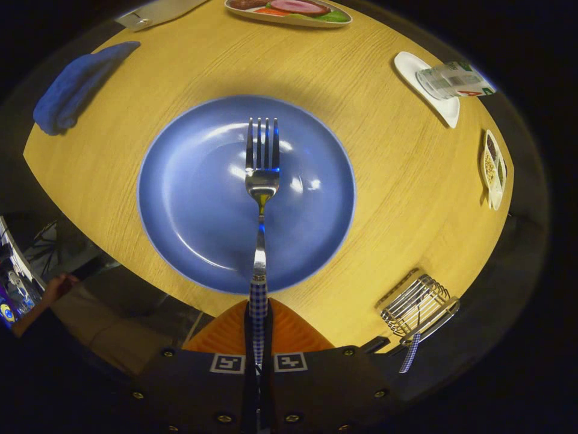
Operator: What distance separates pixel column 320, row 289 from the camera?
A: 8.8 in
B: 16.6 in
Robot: A: 8.8 in
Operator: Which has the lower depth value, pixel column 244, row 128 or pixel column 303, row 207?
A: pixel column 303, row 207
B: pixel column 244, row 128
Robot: B: pixel column 244, row 128
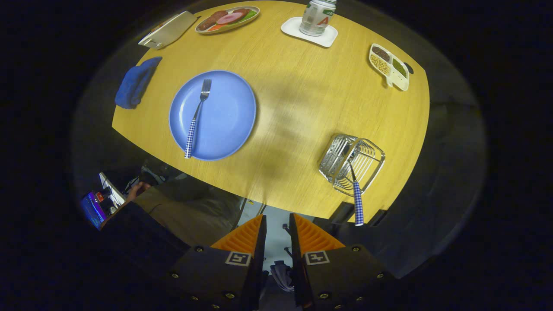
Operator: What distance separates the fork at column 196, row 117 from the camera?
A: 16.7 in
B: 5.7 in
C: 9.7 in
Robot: C: 9.7 in
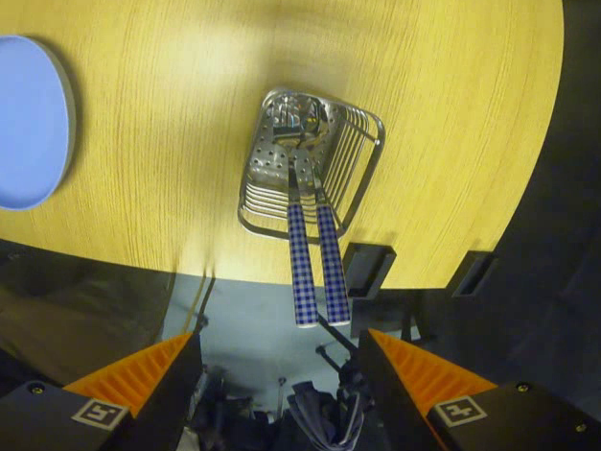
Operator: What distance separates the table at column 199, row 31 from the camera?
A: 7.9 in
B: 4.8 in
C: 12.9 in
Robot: A: 7.9 in
